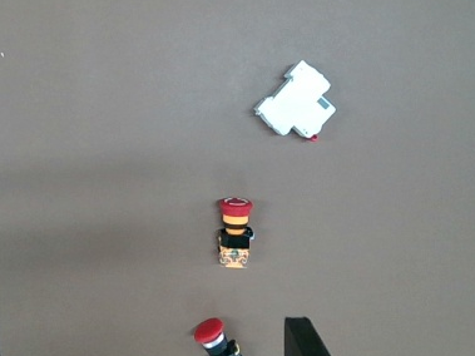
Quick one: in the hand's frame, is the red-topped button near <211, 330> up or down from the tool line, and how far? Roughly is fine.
20 centimeters down
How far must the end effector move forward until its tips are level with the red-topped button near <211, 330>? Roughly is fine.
About 39 centimeters
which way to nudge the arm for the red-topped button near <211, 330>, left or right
Right
